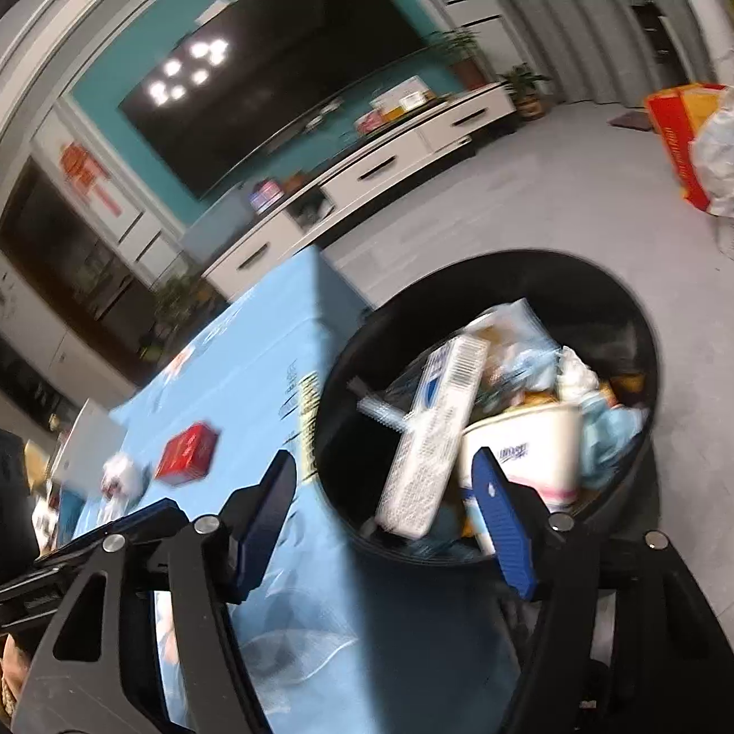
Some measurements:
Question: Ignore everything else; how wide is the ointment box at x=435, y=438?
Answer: 0.037 m

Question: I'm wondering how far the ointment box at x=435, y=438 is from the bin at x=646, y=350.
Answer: 0.134 m

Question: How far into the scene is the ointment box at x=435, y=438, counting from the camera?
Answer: 0.209 m

